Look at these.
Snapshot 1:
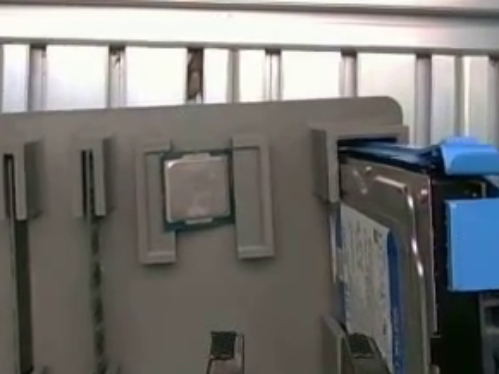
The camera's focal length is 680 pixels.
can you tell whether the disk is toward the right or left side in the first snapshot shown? Right
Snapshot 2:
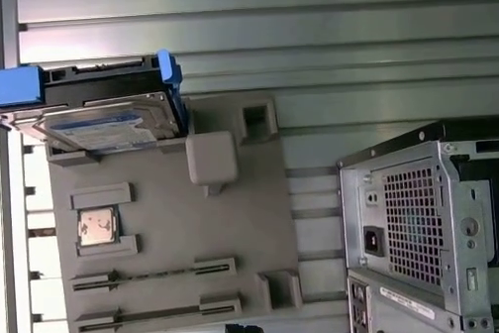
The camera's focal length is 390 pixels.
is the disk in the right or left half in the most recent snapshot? Left
